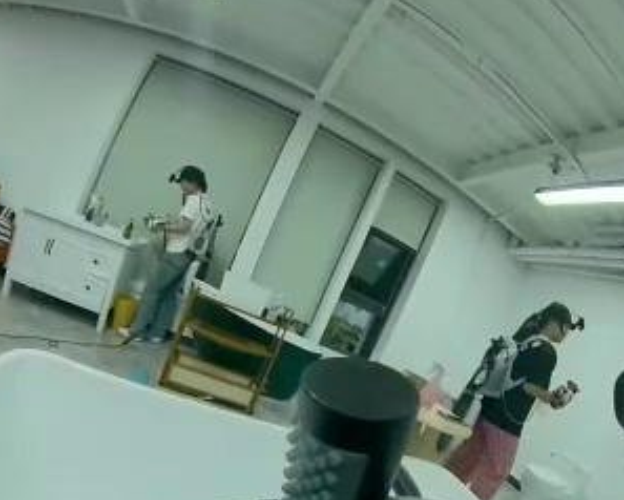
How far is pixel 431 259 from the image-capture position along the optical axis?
3527mm

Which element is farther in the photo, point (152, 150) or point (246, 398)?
point (152, 150)

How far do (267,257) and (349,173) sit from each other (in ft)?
4.077

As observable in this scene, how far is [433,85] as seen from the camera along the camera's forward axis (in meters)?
2.513

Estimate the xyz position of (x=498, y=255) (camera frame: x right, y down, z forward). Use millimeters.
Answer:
(2370, -39, 3789)

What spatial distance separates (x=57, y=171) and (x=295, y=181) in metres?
2.266

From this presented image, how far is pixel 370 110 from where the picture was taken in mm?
3209

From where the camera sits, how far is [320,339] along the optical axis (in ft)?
11.008

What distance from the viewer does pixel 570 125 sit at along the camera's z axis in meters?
2.016

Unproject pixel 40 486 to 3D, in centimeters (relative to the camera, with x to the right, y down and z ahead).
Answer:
(-73.0, 54.9, 52.0)

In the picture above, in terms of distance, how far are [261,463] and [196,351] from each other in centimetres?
170.0

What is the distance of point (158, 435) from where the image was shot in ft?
2.300

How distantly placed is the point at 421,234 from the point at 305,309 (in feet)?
5.276

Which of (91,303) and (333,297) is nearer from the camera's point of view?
(91,303)

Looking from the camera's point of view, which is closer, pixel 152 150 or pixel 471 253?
pixel 152 150

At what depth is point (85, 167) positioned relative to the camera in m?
2.690

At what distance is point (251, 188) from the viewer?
10.556 feet

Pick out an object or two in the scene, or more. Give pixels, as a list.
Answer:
- ribbed black handle [326,480]
